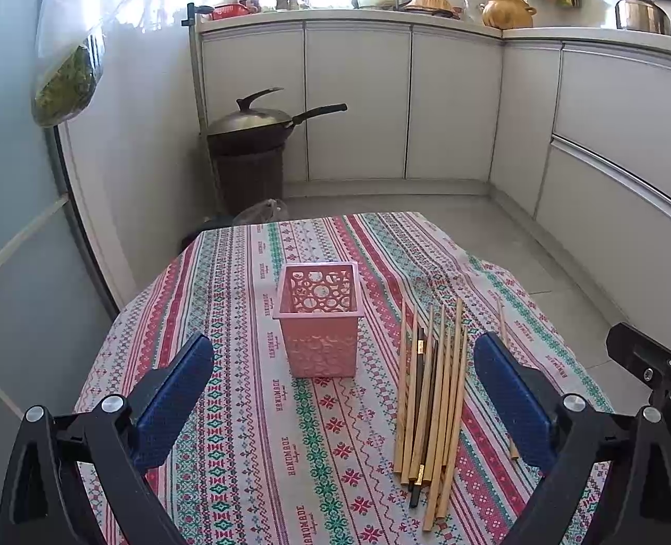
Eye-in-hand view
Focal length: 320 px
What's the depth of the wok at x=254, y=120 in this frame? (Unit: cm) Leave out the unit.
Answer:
87.5
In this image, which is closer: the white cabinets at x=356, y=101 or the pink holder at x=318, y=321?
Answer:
pink holder
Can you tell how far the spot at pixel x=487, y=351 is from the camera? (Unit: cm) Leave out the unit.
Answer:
9.7
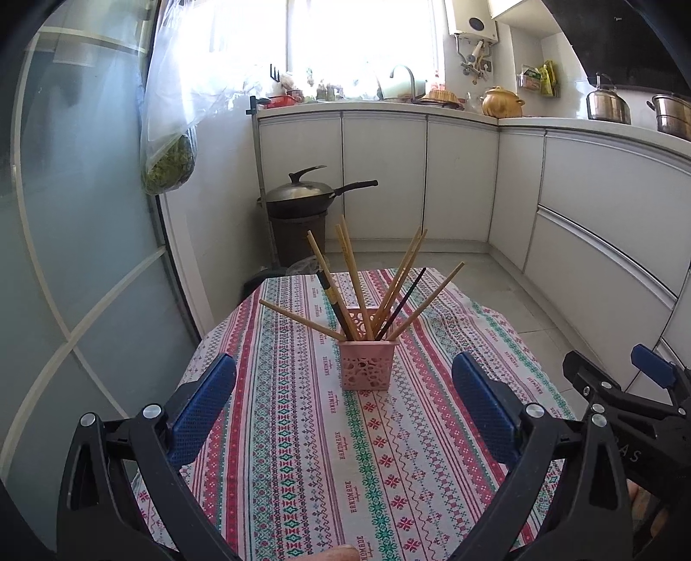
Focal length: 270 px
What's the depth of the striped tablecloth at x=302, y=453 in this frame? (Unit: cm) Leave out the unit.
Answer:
27.1
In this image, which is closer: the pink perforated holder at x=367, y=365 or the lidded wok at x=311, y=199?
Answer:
pink perforated holder
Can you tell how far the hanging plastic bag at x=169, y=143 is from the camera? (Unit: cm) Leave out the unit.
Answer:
25.2
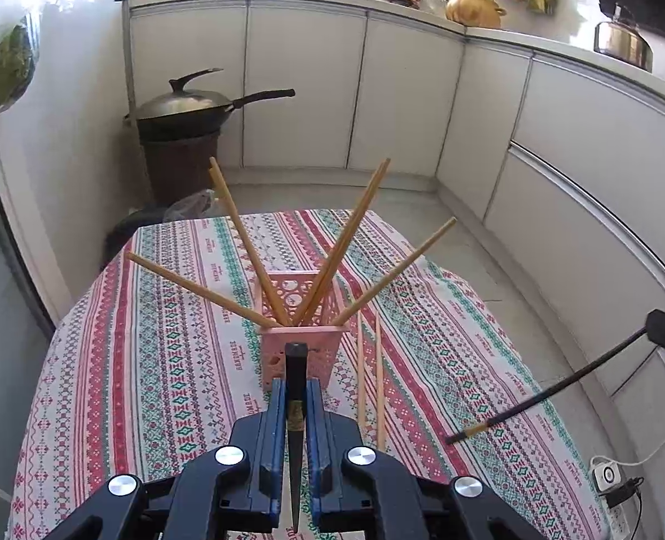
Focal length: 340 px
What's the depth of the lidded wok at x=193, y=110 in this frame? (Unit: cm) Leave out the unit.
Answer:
78.0
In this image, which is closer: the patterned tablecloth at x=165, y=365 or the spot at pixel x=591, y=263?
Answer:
patterned tablecloth at x=165, y=365
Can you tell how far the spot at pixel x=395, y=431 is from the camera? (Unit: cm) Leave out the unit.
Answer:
31.0
